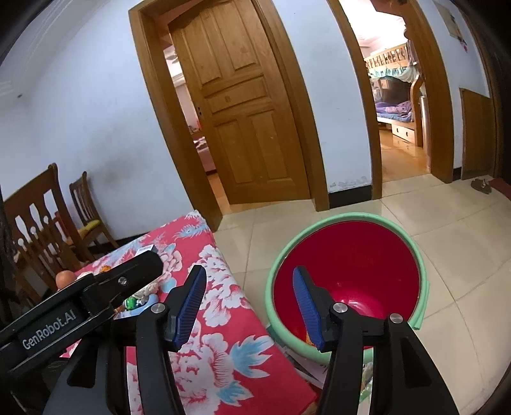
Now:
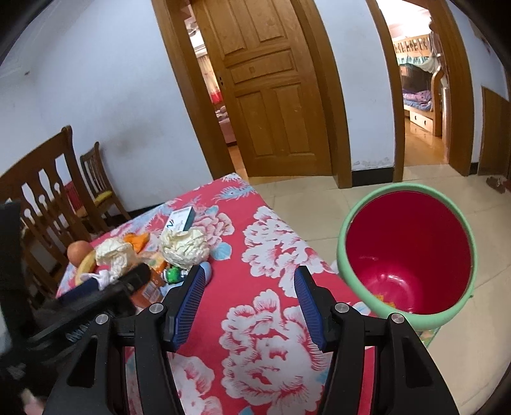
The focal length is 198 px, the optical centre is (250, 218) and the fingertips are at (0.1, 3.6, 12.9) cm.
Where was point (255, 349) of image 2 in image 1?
[178, 364]
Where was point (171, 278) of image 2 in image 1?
[130, 306]
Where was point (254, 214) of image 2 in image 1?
[200, 252]
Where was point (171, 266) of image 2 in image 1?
[130, 296]
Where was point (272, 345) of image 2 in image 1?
[189, 362]
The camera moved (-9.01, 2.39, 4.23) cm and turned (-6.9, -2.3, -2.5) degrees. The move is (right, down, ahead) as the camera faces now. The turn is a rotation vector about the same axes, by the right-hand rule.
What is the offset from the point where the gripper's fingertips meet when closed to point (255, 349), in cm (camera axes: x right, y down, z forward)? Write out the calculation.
Match in image 1: (178, 364)
Lens distortion: too large to triangulate
Depth by eye ≈ 15.5 cm
Right of the camera ≈ 0.5 cm
Down from the camera ≈ 12.2 cm
Offset = (right, down, depth) - fingertips = (0.5, 12.2, 15.5) - (0.1, 3.6, 12.9) = (0.4, 8.6, 2.6) cm
Would the fingertips close on that exact spot? no
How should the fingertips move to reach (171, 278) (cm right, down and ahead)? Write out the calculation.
Match in image 1: (130, 306)
Lens distortion: too large to triangulate
Depth by eye ≈ 23.9 cm
Right of the camera ≈ -10.5 cm
Down from the camera ≈ 8.0 cm
Offset = (right, down, depth) - fingertips = (-10.5, 8.0, 23.9) - (0.1, 3.6, 12.9) = (-10.6, 4.4, 11.0) cm
Would the fingertips close on that exact spot? no
